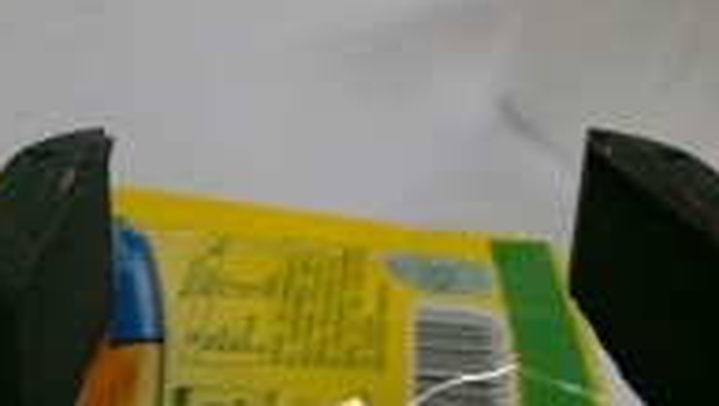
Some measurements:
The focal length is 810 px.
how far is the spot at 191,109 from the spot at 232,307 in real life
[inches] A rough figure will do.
4 inches.
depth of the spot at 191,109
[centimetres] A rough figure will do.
27 centimetres.
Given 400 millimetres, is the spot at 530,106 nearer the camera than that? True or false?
True.
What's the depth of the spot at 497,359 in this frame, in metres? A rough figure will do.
0.18 metres.
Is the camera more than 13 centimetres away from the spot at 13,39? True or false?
True.
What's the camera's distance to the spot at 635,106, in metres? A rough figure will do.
0.25 metres.
